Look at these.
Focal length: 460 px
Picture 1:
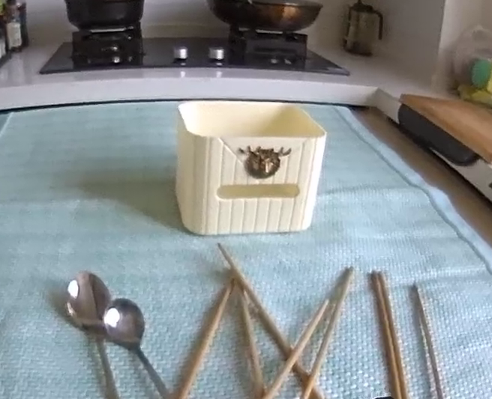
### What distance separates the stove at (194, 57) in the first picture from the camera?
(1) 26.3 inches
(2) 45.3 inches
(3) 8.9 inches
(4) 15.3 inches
(2) 45.3 inches

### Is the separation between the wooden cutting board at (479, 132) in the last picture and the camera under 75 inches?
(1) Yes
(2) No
(1) Yes

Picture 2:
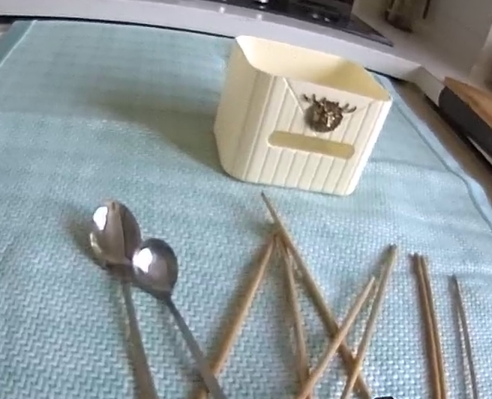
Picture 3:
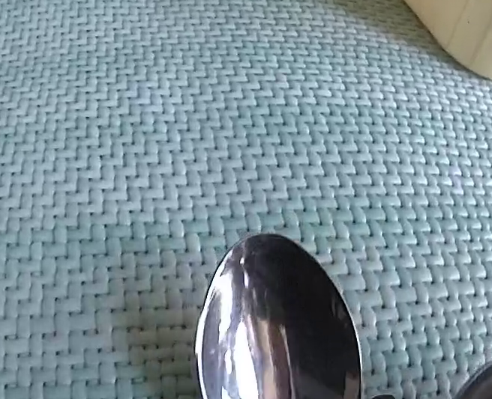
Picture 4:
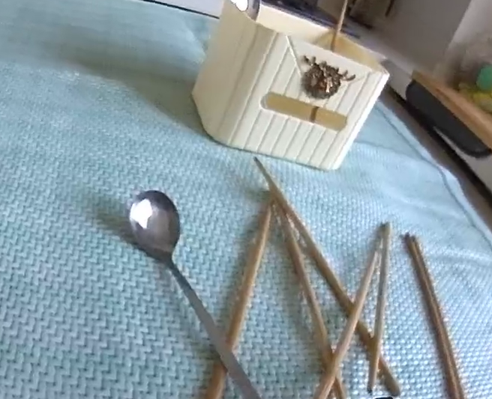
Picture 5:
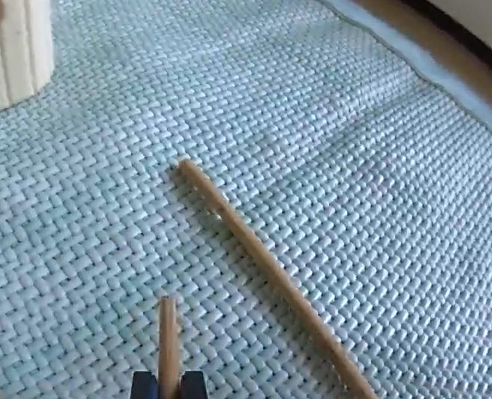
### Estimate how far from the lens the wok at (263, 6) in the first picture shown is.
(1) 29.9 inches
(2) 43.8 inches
(2) 43.8 inches

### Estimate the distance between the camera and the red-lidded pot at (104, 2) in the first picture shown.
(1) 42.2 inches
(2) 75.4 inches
(1) 42.2 inches

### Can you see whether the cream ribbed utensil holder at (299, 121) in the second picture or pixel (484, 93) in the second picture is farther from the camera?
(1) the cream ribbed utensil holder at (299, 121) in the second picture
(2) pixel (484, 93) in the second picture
(2) pixel (484, 93) in the second picture

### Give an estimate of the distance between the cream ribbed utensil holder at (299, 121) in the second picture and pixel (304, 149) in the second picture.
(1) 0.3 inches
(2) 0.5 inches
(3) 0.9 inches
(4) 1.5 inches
(4) 1.5 inches

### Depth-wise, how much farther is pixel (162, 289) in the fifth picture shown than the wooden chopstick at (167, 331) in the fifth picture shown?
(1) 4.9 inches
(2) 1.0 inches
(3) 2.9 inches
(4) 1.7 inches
(4) 1.7 inches

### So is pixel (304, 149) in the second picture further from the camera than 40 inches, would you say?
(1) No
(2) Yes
(1) No

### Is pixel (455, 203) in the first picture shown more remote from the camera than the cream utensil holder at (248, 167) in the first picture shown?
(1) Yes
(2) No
(1) Yes

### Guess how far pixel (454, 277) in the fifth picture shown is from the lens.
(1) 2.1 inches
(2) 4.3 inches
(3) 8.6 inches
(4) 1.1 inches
(3) 8.6 inches

